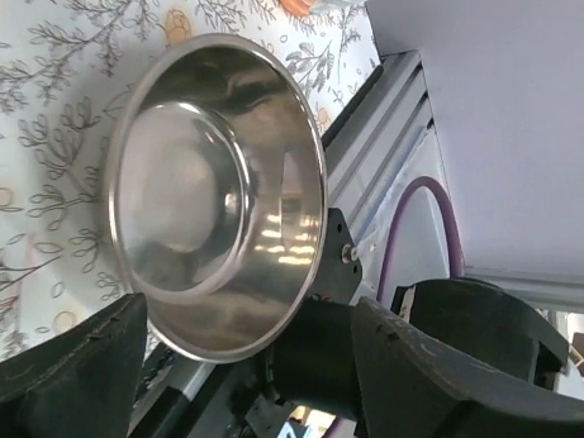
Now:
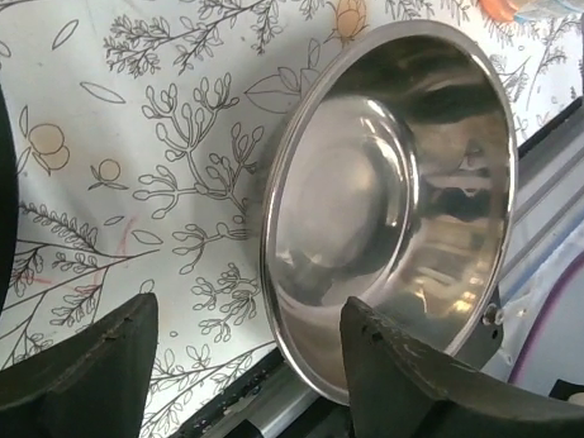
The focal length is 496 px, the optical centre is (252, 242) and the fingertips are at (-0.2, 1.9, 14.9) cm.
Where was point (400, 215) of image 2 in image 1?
[238, 195]
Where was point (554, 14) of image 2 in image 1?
[340, 6]
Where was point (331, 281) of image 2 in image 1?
[198, 262]
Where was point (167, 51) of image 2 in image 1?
[30, 87]
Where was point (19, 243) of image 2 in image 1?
out of view
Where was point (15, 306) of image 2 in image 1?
out of view
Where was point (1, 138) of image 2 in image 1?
out of view
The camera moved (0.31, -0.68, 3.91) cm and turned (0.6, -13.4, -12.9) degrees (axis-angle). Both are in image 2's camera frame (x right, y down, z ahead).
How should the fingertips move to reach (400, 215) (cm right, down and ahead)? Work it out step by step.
In image 1: (238, 195)
Lens distortion: too large to triangulate
Depth by eye ≈ 22.5 cm
Right of the camera = (x − centre x) × depth ÷ focal length = (400 − 252) × 22.5 ÷ 496 = 6.7 cm
Down from the camera = (y − centre y) × depth ÷ focal length = (215 − 242) × 22.5 ÷ 496 = -1.2 cm
From the fingertips = (right, down, depth) − fingertips = (6.7, -1.2, 22.5) − (-0.2, 1.9, 14.9) = (6.9, -3.1, 7.6) cm
Would the fingertips close on that exact spot? no
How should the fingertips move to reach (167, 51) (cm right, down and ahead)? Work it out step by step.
In image 1: (30, 87)
Lens distortion: small, but the point shifts too little to triangulate reliably
Depth by eye ≈ 15.6 cm
Right of the camera = (x − centre x) × depth ÷ focal length = (167 − 252) × 15.6 ÷ 496 = -2.7 cm
Down from the camera = (y − centre y) × depth ÷ focal length = (51 − 242) × 15.6 ÷ 496 = -6.0 cm
From the fingertips = (right, down, depth) − fingertips = (-2.7, -6.0, 15.6) − (-0.2, 1.9, 14.9) = (-2.5, -7.9, 0.7) cm
Would the fingertips close on that exact spot? no
